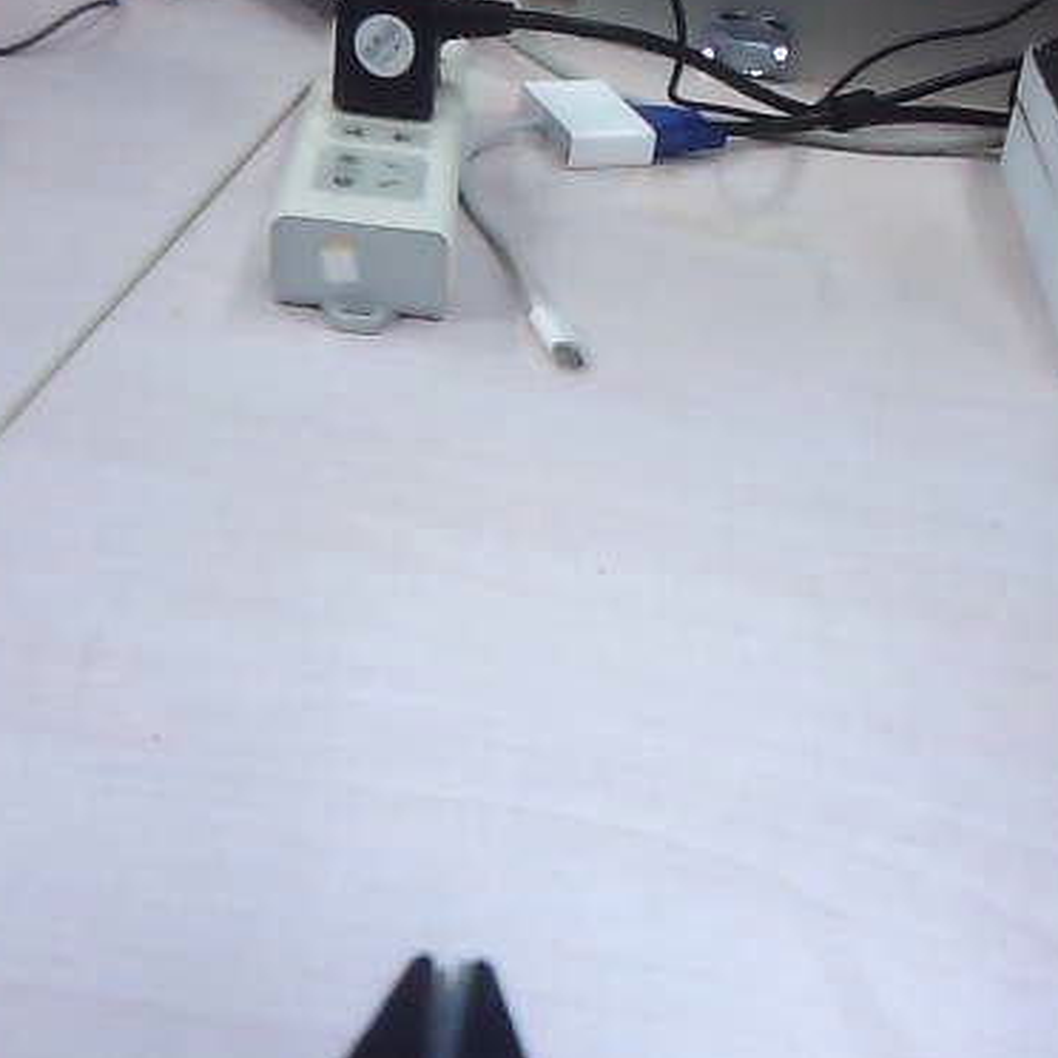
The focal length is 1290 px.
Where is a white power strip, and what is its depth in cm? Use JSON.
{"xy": [365, 206], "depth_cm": 39.8}
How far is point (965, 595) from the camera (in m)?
0.341
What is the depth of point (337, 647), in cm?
29.4
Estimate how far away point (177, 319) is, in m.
0.396
